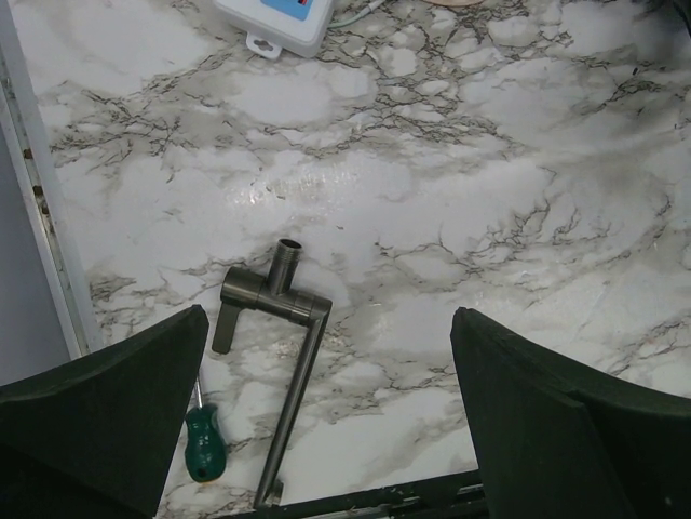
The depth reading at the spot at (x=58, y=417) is 2.8 inches.
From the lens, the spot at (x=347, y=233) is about 13.9 inches away.
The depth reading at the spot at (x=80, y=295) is 14.2 inches.
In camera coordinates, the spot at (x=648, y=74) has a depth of 13.3 inches.
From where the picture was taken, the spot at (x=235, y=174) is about 13.5 inches away.
